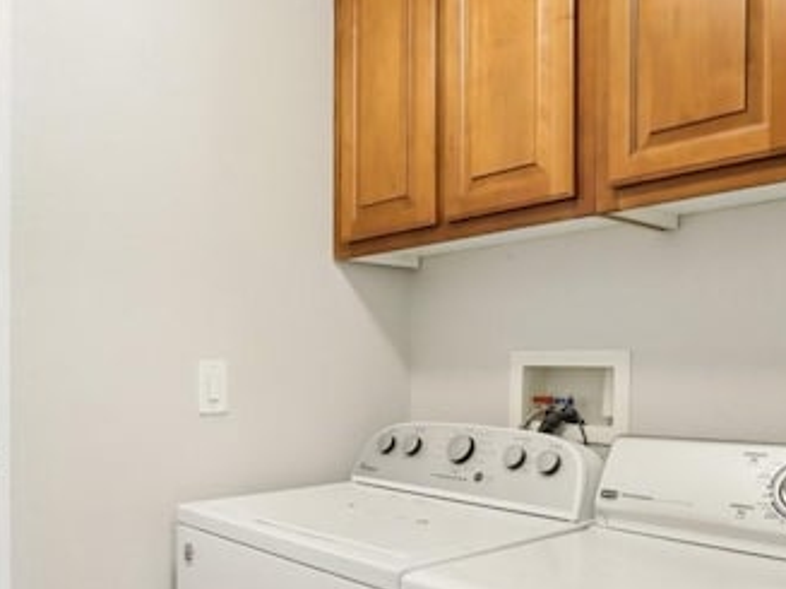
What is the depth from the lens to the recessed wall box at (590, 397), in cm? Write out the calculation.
Edges: (510, 397), (631, 397)
Actual size parallel to the image plane ≈ 28.3 cm
Size in pixels = 631 − 510 = 121 px
Focal length ≈ 750 px
Distance = focal length × actual size ÷ size in pixels = 750 × 28.3 ÷ 121 = 175.4 cm
